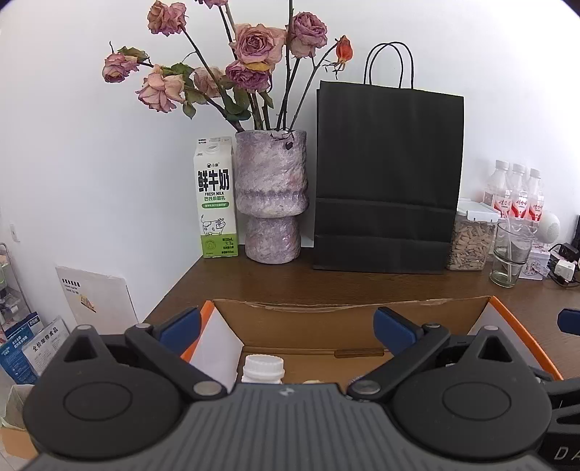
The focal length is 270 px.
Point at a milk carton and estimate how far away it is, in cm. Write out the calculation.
Position in the image: (216, 198)
Endpoints: (212, 137), (218, 257)
Size in the image = √((218 - 212)² + (257 - 137)²) = 120 px
True size ≈ 23.3 cm
Distance = focal length · true size / size in the image = 270 · 23.3 / 120 = 52.4 cm
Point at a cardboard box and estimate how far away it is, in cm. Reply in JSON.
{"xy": [348, 319], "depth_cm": 26.9}
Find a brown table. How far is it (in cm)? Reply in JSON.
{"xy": [363, 283], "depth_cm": 44.3}
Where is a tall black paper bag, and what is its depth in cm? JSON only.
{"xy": [388, 178], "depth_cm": 41.9}
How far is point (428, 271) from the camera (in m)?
0.454
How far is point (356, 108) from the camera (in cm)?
39.4
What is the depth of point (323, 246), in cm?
47.0
